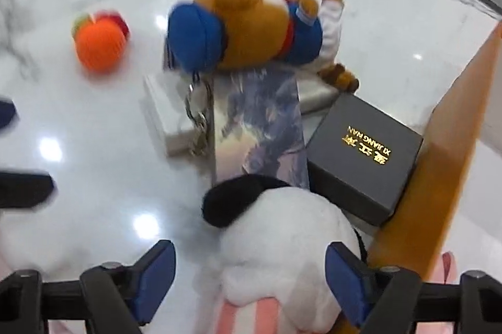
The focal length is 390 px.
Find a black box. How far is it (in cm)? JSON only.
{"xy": [361, 154], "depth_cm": 25.5}
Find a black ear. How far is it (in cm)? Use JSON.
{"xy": [227, 201], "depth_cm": 18.9}
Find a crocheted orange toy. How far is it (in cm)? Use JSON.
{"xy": [102, 34], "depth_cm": 27.6}
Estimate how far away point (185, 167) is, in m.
0.27
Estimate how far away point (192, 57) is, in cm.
21.8
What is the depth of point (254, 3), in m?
0.21
